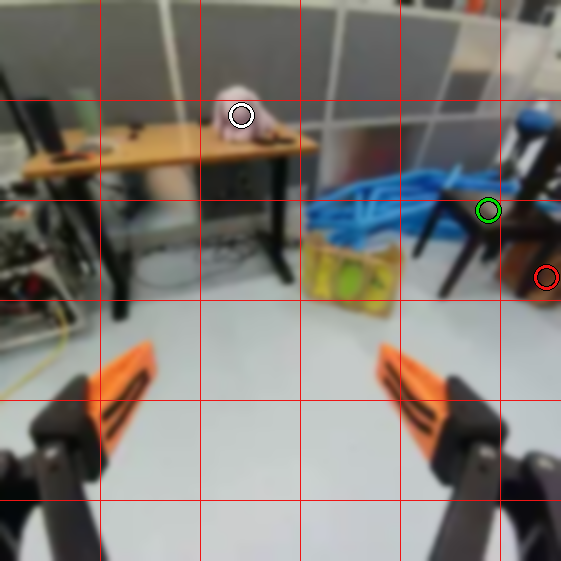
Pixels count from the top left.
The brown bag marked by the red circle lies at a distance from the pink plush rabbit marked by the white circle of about 1.68 meters.
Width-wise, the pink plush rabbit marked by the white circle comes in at 0.21 meters.
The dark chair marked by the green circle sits 1.31 meters from the camera.
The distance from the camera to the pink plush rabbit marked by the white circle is 1.09 meters.
